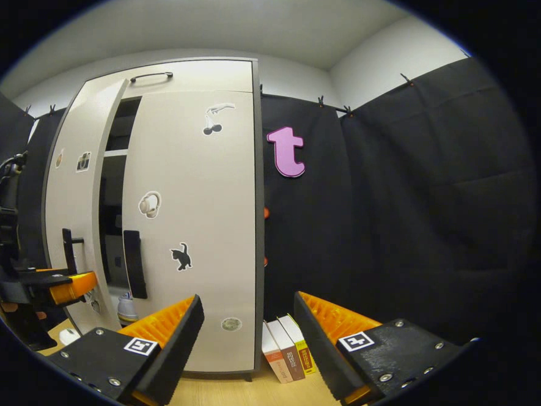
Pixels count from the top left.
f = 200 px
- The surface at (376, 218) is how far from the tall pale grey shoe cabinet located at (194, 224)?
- 825 mm
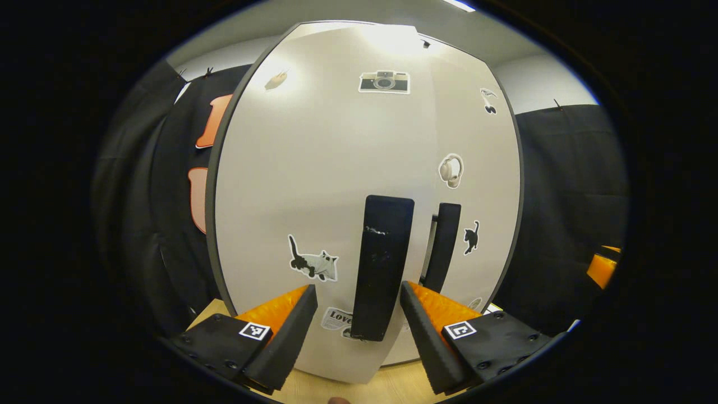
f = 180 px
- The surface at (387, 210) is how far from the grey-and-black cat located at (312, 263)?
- 93 mm
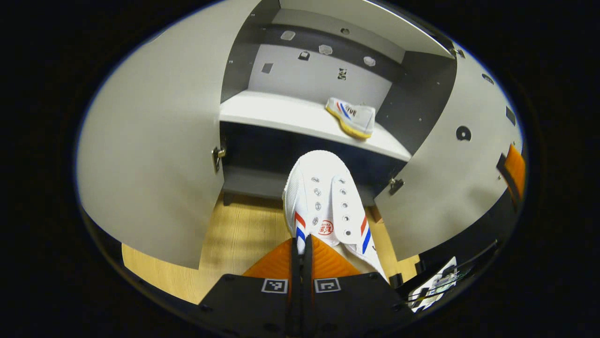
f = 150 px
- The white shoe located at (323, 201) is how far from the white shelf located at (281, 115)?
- 211 mm
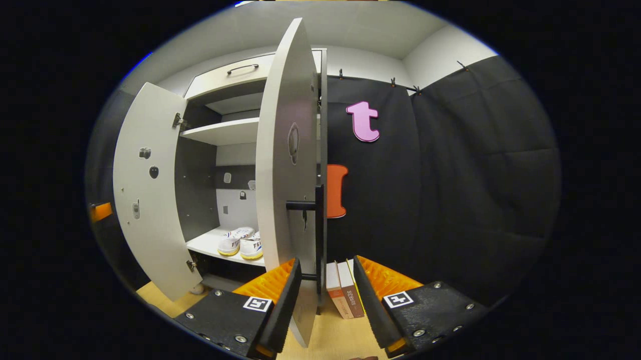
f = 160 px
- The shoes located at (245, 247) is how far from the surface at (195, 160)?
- 442 mm
